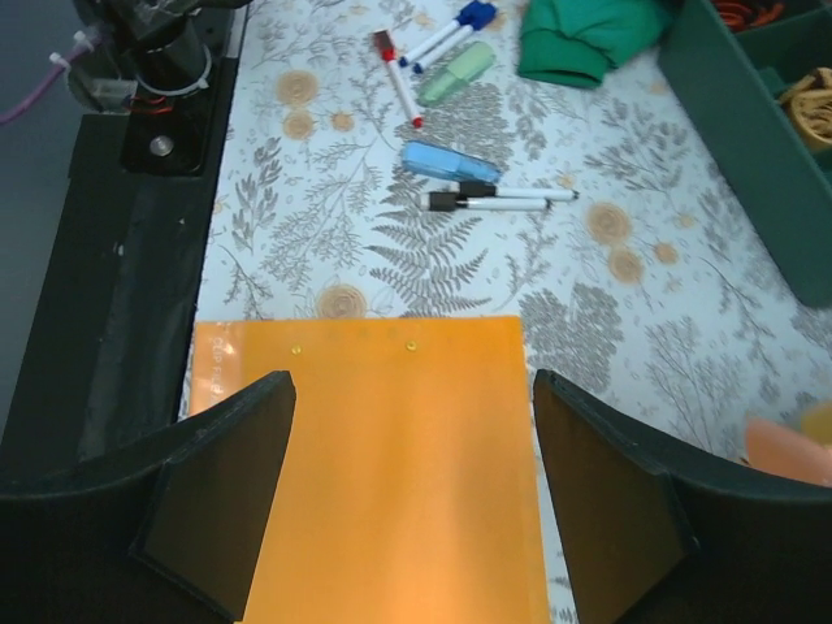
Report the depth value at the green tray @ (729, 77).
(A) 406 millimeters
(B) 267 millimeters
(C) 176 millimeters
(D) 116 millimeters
(A) 406 millimeters
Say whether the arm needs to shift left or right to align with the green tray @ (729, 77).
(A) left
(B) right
(B) right
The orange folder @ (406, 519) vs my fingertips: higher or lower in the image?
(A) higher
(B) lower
(B) lower
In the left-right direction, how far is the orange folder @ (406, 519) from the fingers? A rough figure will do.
Left: 6 millimeters.
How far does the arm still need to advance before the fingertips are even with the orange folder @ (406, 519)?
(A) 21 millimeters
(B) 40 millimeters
(B) 40 millimeters
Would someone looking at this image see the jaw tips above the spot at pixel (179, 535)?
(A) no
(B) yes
(B) yes
